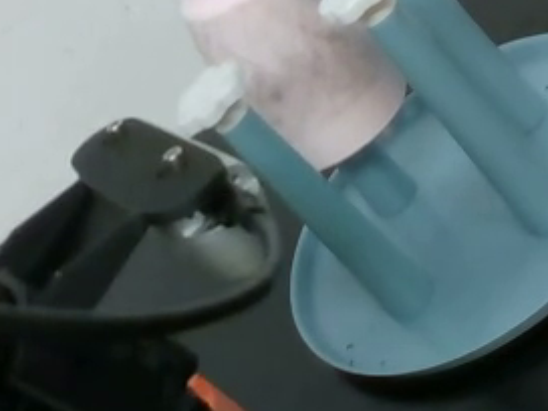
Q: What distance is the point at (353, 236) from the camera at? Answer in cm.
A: 43.9 cm
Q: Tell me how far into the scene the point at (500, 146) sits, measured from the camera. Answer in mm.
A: 420 mm
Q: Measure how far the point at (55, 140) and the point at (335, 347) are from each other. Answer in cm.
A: 31.0 cm
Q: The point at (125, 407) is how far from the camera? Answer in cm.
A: 27.7 cm
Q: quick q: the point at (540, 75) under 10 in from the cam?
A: no
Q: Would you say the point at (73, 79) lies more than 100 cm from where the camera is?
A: no
